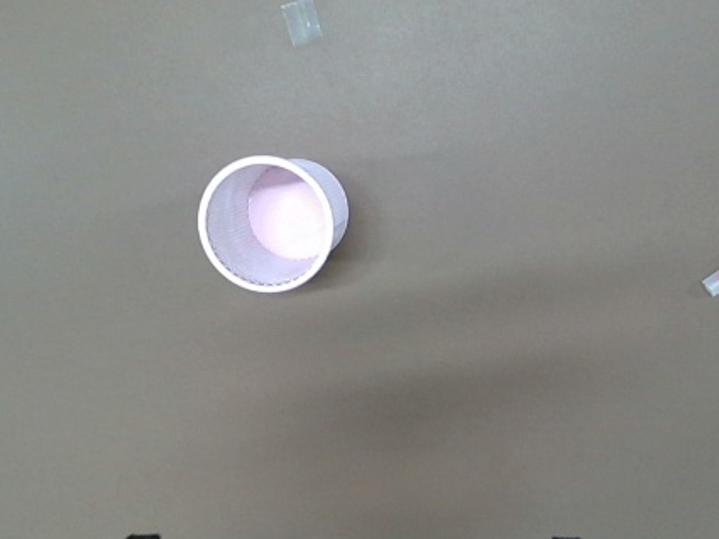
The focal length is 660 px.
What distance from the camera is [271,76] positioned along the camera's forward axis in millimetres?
513

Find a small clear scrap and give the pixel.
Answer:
(301,21)

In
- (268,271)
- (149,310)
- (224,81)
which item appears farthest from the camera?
(149,310)

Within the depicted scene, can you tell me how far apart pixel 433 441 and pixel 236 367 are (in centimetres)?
18.1

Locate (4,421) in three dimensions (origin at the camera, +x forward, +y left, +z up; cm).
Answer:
(59.9, 31.9, -13.8)

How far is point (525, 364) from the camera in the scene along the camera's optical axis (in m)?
0.53

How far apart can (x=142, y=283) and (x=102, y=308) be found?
0.04m

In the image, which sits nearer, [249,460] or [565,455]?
[565,455]

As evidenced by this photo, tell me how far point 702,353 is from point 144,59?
1.639ft

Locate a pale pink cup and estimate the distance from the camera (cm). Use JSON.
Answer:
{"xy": [271, 225], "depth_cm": 52.8}

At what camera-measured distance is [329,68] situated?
19.94 inches

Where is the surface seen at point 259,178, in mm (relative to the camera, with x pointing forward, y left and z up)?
(511, 75, 69)

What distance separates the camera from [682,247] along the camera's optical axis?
49.9 centimetres

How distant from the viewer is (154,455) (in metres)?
0.59

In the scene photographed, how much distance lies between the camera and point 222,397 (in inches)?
22.43

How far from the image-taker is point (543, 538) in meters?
0.56

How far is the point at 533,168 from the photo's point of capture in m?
0.50

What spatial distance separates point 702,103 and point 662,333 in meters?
0.18

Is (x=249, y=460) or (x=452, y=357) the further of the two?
(x=249, y=460)
